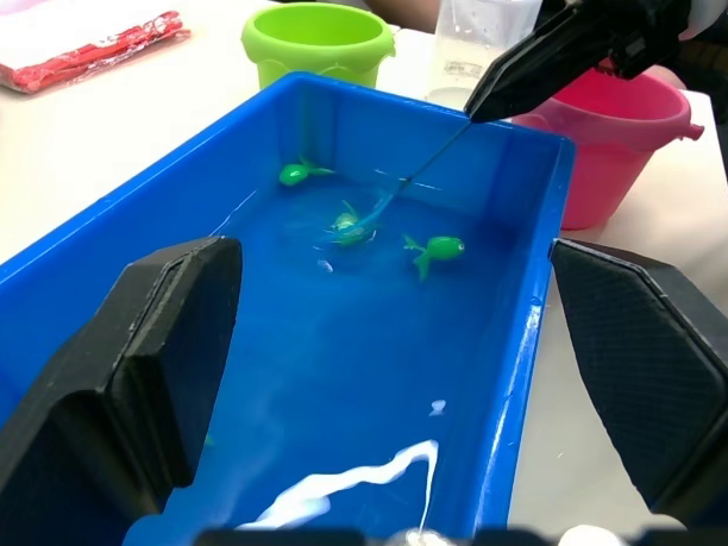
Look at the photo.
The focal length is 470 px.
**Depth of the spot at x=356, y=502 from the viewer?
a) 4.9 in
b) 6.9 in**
b

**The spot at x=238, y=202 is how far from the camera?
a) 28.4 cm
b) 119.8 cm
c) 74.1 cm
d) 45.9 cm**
a

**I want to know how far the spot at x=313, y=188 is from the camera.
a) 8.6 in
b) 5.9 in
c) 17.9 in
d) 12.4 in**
d

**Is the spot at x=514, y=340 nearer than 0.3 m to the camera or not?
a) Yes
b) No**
a

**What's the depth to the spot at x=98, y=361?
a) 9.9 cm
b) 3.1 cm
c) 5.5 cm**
c

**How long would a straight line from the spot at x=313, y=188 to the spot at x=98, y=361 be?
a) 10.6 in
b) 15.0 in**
a

